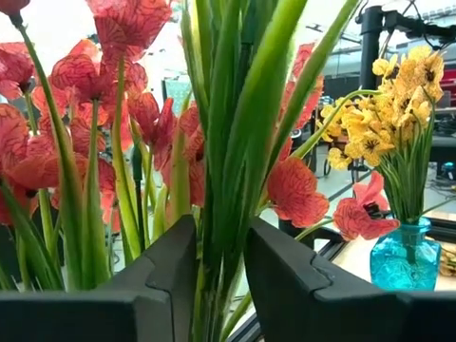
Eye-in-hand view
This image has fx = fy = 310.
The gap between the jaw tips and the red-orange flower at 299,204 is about 3.3cm.
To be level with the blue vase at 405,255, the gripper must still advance 21.3cm.
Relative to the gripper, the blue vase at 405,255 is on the right.
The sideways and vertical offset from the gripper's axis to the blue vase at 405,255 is 24.3cm to the right and 15.9cm down.
